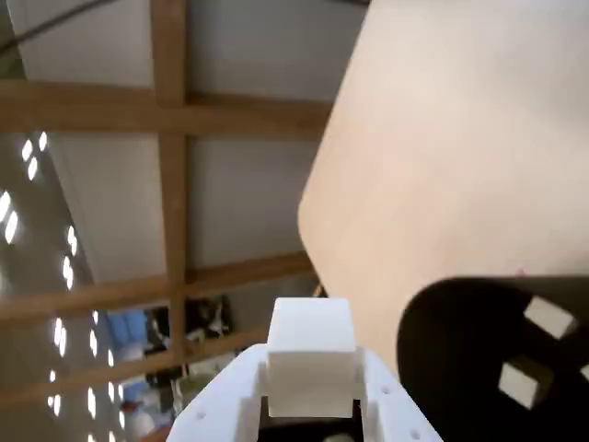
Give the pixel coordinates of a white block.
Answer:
(311, 354)

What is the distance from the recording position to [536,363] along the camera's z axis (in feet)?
0.96

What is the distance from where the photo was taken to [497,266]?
33.4cm
